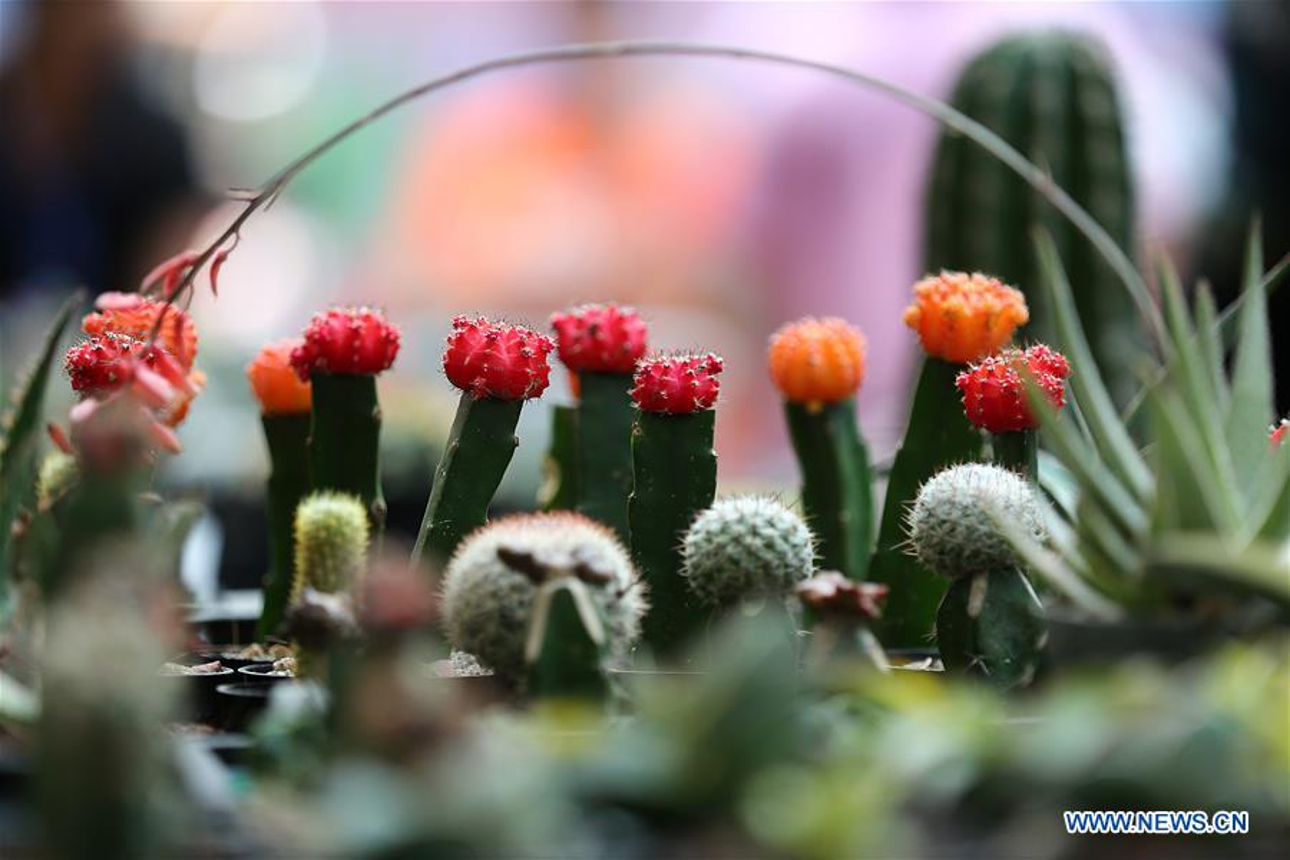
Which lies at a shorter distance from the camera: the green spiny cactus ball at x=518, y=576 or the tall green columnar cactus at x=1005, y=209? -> the green spiny cactus ball
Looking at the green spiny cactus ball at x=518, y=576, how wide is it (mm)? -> 48 mm
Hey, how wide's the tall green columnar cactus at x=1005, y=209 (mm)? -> 103 mm
